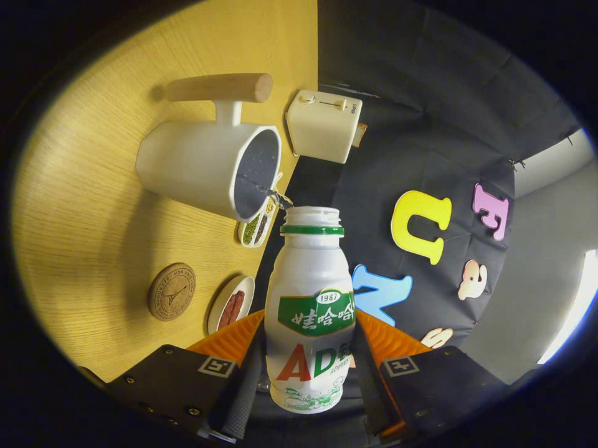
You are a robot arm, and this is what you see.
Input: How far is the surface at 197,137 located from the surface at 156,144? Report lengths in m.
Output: 0.036 meters
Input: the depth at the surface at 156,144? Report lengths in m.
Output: 0.101 meters
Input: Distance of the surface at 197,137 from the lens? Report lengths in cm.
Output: 9.8 centimeters
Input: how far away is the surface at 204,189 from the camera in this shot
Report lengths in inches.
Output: 4.0 inches
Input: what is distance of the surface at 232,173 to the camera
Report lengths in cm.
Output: 9.4 centimeters
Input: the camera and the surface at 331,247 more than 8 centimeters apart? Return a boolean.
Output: True
